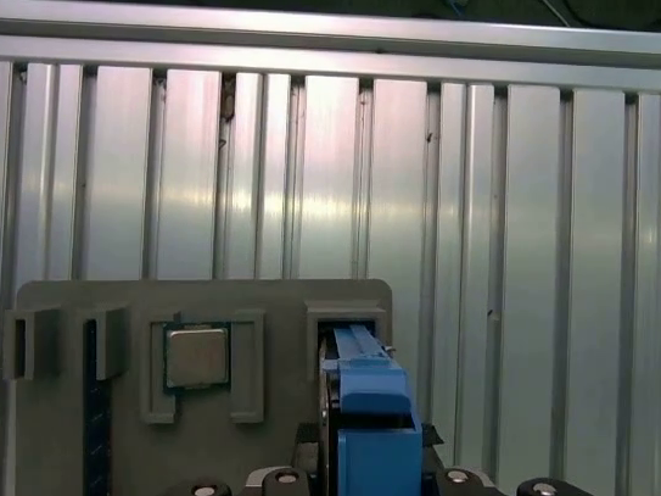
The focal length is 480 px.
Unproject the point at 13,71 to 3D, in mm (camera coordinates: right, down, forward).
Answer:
(-183, -102, 278)

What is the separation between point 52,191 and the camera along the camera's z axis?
0.900ft

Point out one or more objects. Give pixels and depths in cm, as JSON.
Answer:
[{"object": "small square silver chip", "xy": [199, 356], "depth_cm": 25.6}]

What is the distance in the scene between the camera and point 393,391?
12.4 centimetres

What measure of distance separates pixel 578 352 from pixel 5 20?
1.258 feet

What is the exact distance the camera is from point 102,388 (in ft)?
0.83

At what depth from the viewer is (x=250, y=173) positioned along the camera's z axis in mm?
278

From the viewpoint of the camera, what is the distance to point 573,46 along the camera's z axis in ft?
0.93

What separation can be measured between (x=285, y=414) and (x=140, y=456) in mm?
83

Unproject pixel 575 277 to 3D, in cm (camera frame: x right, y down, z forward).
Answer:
(14.3, 1.7, 28.1)

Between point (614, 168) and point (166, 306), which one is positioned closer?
point (166, 306)

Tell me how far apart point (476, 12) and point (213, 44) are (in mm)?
1047

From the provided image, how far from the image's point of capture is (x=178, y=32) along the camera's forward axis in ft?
0.92

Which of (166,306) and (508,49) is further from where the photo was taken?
(508,49)

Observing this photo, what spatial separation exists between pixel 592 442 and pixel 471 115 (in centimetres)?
20.3

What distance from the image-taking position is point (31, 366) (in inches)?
9.52

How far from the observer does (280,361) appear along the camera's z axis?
0.26 m
